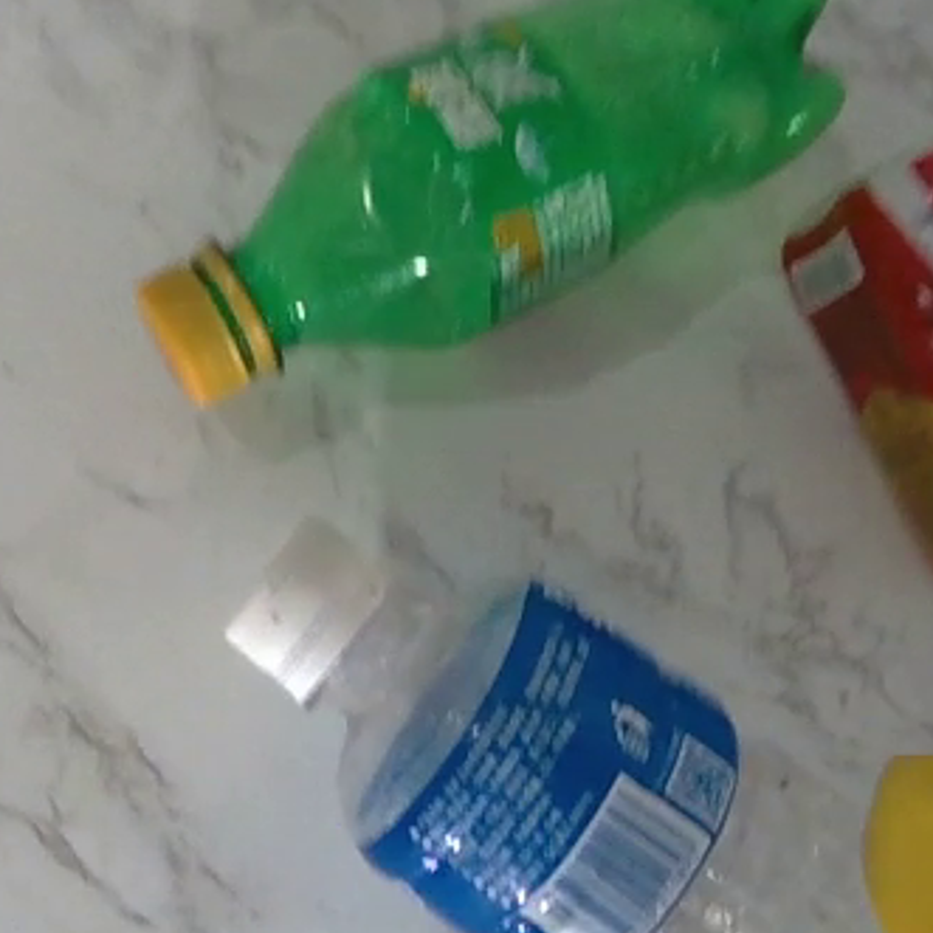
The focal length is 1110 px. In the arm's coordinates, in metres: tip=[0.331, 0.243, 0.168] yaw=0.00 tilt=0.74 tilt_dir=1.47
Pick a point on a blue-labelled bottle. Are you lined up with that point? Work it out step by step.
Blue-labelled bottle: at (553, 787)
Going straight down, the gripper lands at: (265, 762)
Error right in the picture ~ 0.045 m
Error up in the picture ~ -0.003 m
Picture right, in the arm's axes = (cos(yaw), sin(yaw)) = (cos(0.00), sin(0.00)) = (1.000, 0.000)
Picture up, in the arm's axes = (-sin(yaw), cos(yaw)) = (0.000, 1.000)
Move = error right * picture right + error up * picture up = 0.045 * (1.000, 0.000) + (-0.003) * (0.000, 1.000) = (0.045, -0.003) m
Target = tip + move = (0.331, 0.243) + (0.045, -0.003) = (0.376, 0.240) m
Length of the move = sqrt(0.045**2 + (-0.003)**2) = 0.045 m
Lined up (within 0.02 m)? 0.045 >= 0.02, so no
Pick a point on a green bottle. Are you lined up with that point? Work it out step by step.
Green bottle: at (503, 159)
Going straight down, the gripper lands at: (265, 762)
Error right in the picture ~ 0.042 m
Error up in the picture ~ 0.113 m
Picture right, in the arm's axes = (cos(yaw), sin(yaw)) = (cos(0.00), sin(0.00)) = (1.000, 0.000)
Picture up, in the arm's axes = (-sin(yaw), cos(yaw)) = (0.000, 1.000)
Move = error right * picture right + error up * picture up = 0.042 * (1.000, 0.000) + 0.113 * (0.000, 1.000) = (0.042, 0.113) m
Target = tip + move = (0.331, 0.243) + (0.042, 0.113) = (0.373, 0.356) m
Length of the move = sqrt(0.042**2 + 0.113**2) = 0.121 m
Lined up (within 0.02 m)? 0.121 >= 0.02, so no
